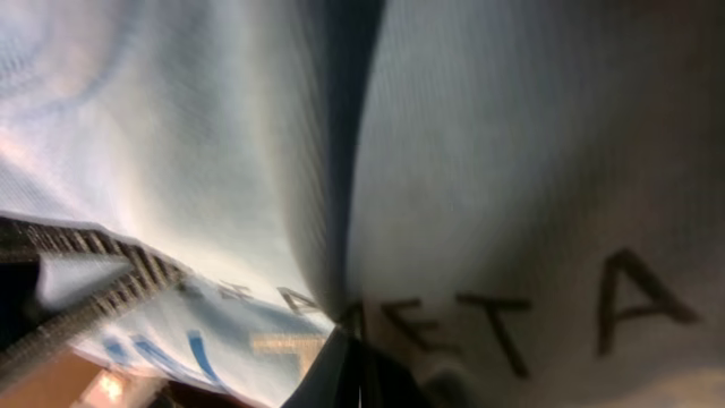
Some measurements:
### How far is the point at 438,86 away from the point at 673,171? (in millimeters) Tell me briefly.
I'd say 42 mm.

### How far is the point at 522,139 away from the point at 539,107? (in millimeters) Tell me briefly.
I'd say 6 mm.

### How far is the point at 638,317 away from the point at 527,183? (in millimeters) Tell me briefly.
I'd say 38 mm.

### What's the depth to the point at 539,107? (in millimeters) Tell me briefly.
About 64 mm.

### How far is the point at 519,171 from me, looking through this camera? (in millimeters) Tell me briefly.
I'd estimate 70 mm.

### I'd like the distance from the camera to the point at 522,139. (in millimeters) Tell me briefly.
I'd say 68 mm.

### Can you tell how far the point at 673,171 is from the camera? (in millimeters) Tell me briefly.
Roughly 61 mm from the viewpoint.

